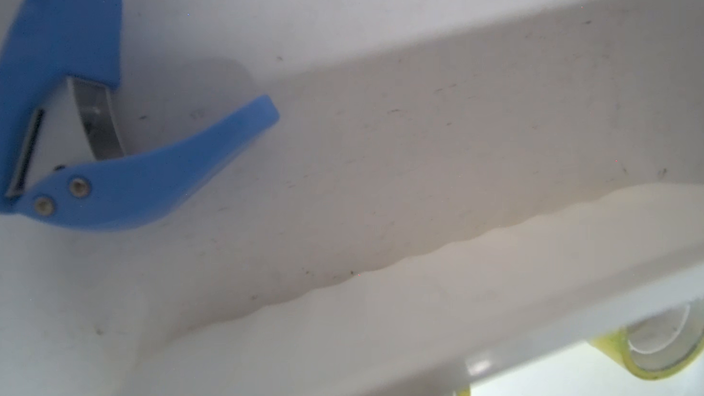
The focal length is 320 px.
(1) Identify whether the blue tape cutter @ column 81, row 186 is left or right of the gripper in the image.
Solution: left
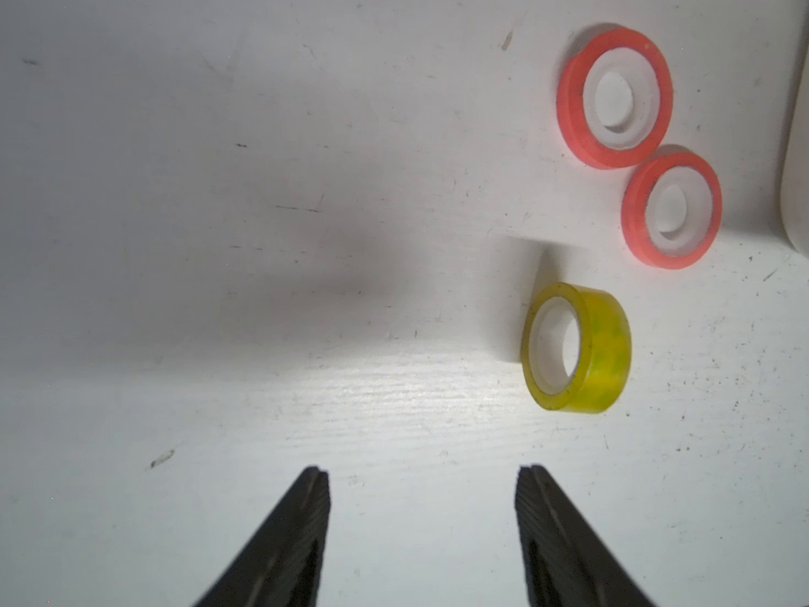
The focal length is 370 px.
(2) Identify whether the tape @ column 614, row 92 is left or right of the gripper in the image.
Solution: right
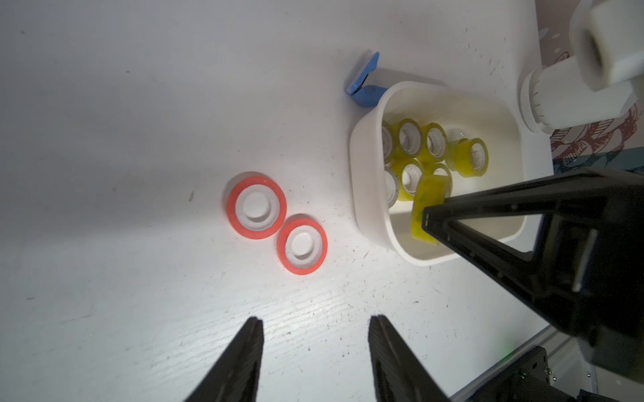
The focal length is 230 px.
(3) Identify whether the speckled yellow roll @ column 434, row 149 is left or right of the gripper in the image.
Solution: right
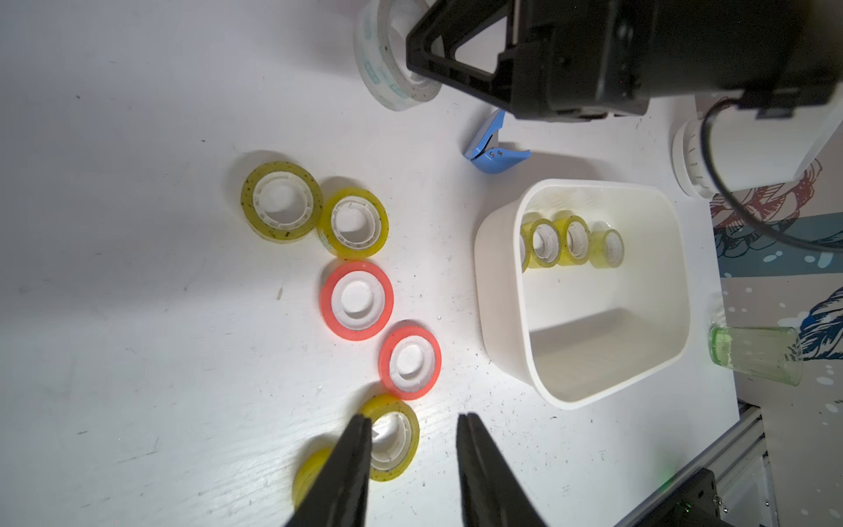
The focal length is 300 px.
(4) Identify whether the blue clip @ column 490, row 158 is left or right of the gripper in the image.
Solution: right
